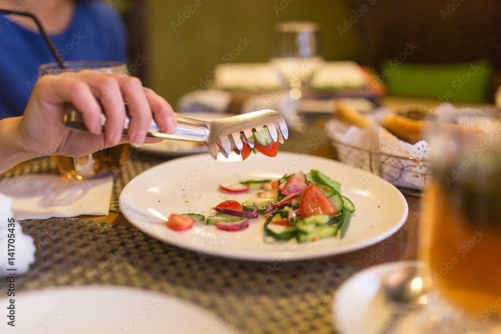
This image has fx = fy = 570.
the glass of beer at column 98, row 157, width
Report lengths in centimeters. 8.2 cm
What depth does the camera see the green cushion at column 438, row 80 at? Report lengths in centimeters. 164.0 cm
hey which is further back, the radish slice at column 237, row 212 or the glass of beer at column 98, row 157 the glass of beer
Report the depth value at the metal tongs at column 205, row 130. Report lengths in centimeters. 50.7 cm
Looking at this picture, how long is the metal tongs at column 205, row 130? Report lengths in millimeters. 201 mm
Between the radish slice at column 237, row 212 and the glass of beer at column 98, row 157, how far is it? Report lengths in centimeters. 18.9 cm
